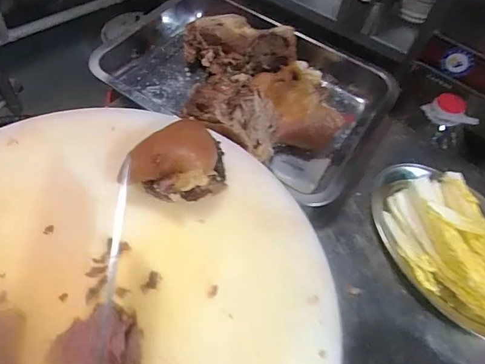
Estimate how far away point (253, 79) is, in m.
0.462
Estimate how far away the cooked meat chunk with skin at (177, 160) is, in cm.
33.2
